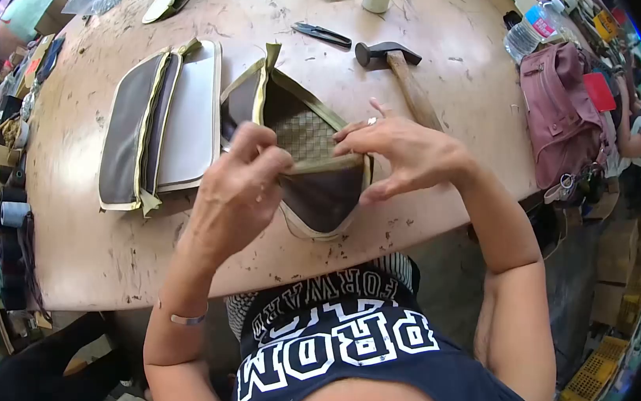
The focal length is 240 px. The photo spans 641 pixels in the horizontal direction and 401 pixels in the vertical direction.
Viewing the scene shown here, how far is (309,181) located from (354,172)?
4.9 centimetres

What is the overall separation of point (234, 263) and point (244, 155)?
158mm

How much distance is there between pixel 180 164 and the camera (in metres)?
0.26

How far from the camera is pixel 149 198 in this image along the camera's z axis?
0.738ft

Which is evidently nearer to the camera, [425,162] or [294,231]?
[425,162]

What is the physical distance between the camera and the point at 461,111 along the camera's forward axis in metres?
0.30

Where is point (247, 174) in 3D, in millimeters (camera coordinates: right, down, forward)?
(-51, -18, 163)

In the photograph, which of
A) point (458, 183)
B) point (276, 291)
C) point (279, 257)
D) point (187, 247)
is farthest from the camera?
point (276, 291)

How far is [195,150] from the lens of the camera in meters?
0.26

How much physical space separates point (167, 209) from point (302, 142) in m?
0.20

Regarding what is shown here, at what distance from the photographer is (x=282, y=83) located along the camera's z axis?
0.24 meters

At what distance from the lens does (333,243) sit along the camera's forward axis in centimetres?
27.8

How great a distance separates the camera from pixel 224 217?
0.543ft

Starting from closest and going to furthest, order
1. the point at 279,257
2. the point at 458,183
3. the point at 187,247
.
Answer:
the point at 187,247
the point at 458,183
the point at 279,257

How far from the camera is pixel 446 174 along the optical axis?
185 mm

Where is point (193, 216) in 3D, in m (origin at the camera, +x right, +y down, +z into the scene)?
(-0.103, 0.013, 0.178)

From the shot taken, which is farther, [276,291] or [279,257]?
[276,291]

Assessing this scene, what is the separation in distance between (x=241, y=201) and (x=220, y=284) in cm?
16.4

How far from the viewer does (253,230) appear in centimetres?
18.4

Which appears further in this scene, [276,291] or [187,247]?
[276,291]

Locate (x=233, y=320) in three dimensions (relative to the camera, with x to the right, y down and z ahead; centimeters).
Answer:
(-16.6, 23.2, 40.2)

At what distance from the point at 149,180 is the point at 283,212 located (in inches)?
6.70

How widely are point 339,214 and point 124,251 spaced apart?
12.66 inches
